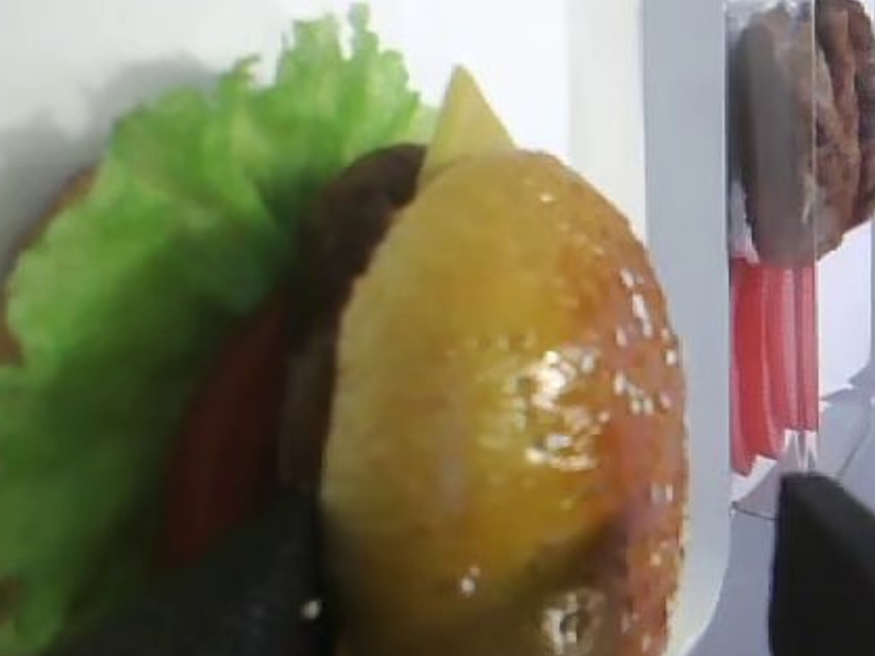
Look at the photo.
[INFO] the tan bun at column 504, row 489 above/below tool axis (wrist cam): Up: 18 mm
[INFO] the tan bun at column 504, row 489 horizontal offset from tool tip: Left: 6 mm
